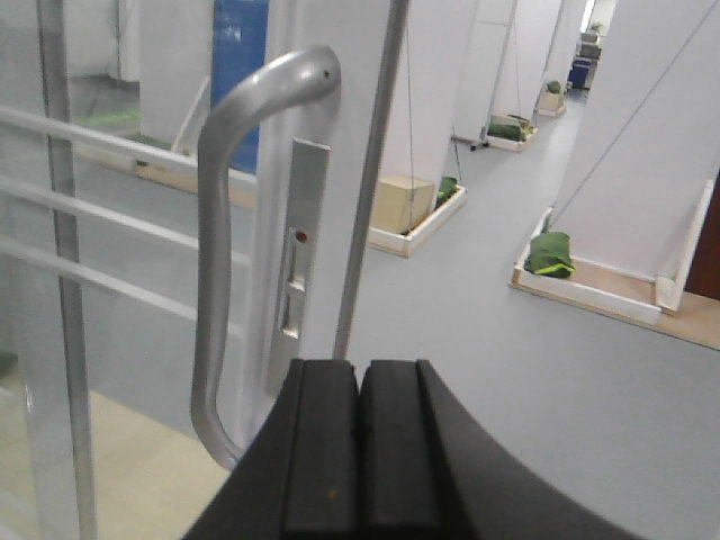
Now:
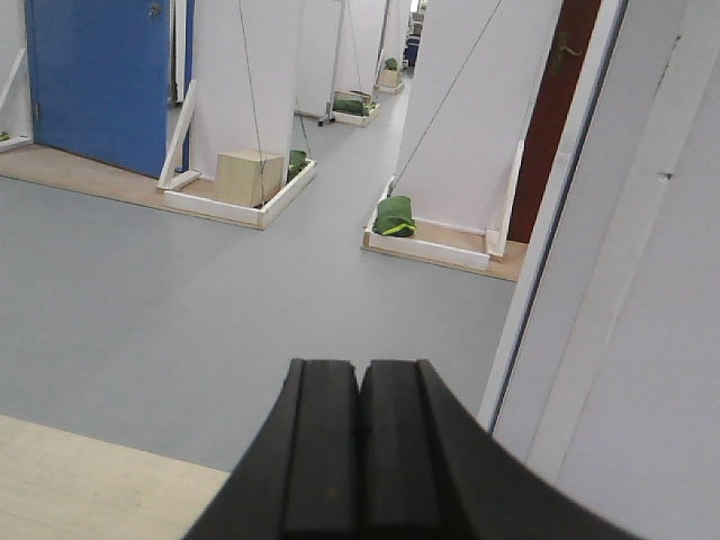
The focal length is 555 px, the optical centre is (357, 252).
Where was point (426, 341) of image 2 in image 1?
[583, 403]
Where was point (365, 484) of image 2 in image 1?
on the gripper
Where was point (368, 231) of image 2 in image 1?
[518, 268]
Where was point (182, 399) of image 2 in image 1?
hidden
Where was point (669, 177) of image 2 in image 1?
out of view
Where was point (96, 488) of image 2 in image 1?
hidden
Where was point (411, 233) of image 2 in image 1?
[567, 275]
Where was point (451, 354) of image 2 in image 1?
[613, 423]
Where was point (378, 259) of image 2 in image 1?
[527, 299]
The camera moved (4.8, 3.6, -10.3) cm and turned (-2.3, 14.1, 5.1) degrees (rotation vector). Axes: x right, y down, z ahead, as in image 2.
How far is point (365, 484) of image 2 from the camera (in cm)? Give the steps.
Same point in image 1: it moves with the camera, so can't triangulate
Depth by eye ≈ 8.1 cm
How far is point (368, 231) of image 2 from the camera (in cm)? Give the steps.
Same point in image 1: (518, 268)
Lens distortion: small
With the camera's turn undone = (518, 268) rotated by (2.3, -14.1, -5.1) degrees = (377, 238)
Disparity in x = 377 - 368 = 9 px, too small to triangulate
Depth by eye ≈ 281.8 cm
